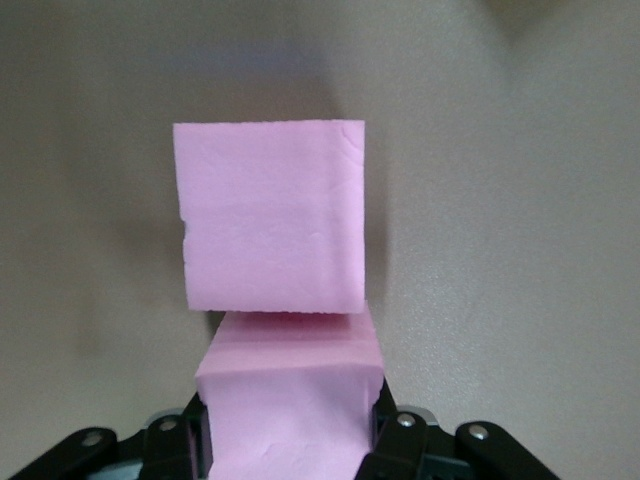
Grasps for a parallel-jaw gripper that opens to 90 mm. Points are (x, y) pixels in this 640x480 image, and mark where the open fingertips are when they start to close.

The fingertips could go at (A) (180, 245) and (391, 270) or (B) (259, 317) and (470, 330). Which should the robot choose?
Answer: A

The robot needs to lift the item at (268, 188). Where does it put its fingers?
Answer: [[265, 92], [278, 317]]

